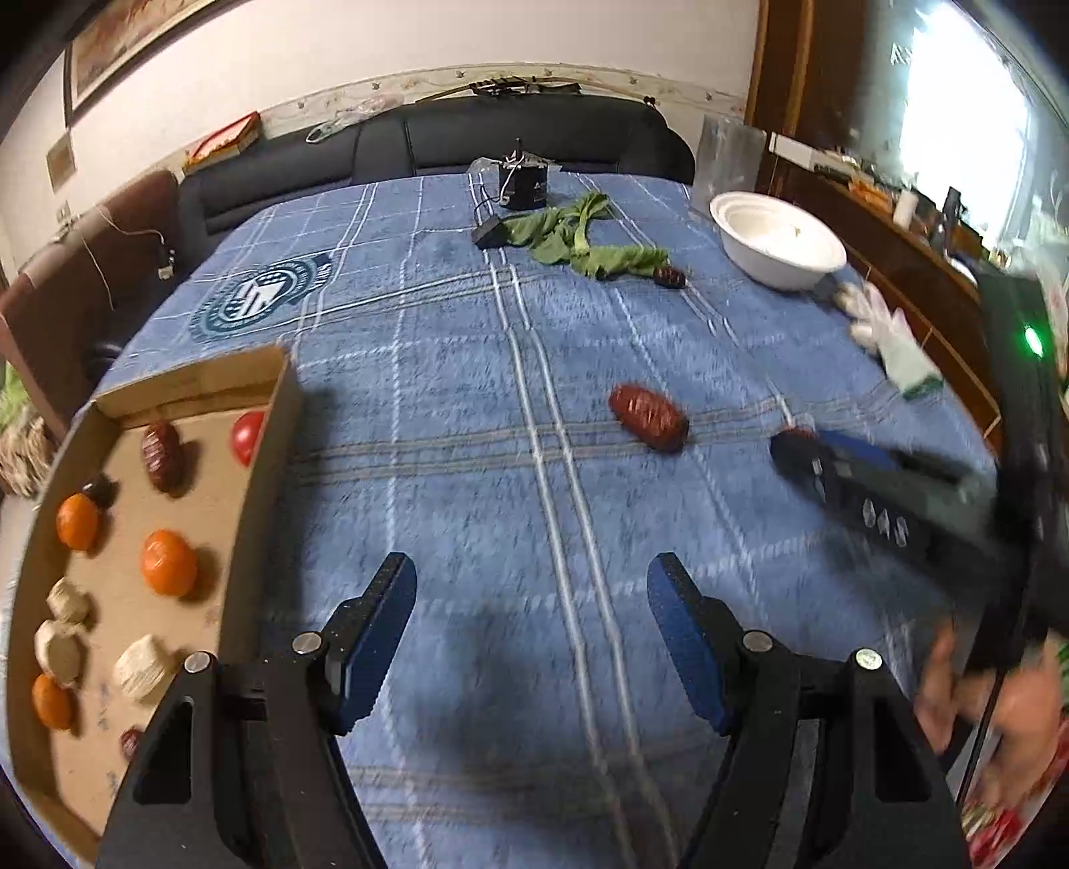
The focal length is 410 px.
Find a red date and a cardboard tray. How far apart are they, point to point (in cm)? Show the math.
Red date: pixel (647, 414), depth ≈ 19.4 cm
Cardboard tray: pixel (220, 538), depth ≈ 15.7 cm
Gap in the image plane ≈ 21.8 cm
Depth gap = 19.4 − 15.7 = 3.7 cm
Distance = √(gap in the image plane² + depth gap²) = √(21.8² + 3.7²) = 22.1 cm
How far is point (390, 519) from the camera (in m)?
0.174
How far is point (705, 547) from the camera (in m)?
0.169
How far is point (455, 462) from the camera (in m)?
0.195
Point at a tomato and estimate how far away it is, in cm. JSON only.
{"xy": [246, 430], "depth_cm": 17.0}
